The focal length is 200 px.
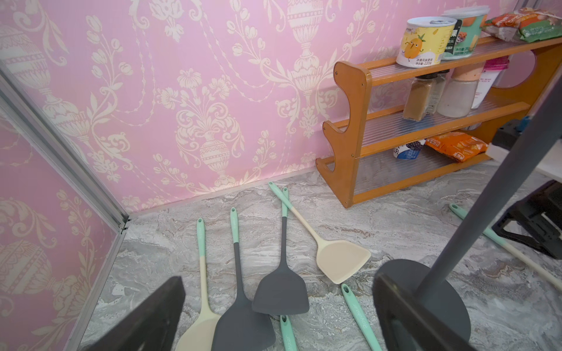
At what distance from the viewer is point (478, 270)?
0.368 meters

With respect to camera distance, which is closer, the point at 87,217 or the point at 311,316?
the point at 311,316

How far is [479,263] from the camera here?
0.377 metres

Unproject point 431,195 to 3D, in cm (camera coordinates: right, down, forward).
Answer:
(39.5, 5.5, 50.9)

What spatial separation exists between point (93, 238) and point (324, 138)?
0.681m

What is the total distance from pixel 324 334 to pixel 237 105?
480mm

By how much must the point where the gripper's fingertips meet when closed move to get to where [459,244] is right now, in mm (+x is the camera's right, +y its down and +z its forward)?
(219, 32, 142)

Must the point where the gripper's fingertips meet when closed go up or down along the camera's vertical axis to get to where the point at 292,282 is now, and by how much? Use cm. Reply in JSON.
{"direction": "down", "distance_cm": 14.3}

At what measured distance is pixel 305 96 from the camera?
528mm

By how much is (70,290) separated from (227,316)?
369mm

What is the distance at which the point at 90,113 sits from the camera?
0.437 m

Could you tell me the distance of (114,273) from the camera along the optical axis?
0.443m

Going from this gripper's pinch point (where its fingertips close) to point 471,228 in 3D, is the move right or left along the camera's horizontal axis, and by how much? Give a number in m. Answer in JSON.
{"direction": "right", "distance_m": 0.216}

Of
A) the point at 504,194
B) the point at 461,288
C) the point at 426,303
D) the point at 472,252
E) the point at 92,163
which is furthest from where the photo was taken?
the point at 92,163

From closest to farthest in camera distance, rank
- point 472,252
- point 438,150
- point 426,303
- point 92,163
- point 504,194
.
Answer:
point 504,194 → point 426,303 → point 472,252 → point 92,163 → point 438,150

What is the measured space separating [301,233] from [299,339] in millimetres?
191

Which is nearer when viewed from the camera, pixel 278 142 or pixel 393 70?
pixel 393 70

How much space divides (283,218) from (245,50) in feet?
1.230

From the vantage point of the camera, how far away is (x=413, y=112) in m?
0.479

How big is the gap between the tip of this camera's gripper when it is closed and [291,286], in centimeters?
30.5

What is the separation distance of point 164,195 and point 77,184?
0.192 m

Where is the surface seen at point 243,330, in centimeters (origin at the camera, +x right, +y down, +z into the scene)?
(-5.6, 23.5, 31.1)

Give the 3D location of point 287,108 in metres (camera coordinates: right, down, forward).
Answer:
(0.023, -0.163, 0.535)

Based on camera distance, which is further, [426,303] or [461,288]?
[461,288]

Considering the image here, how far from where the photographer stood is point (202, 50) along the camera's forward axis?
41.9 cm

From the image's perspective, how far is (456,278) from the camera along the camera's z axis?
0.362m

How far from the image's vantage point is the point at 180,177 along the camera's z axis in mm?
581
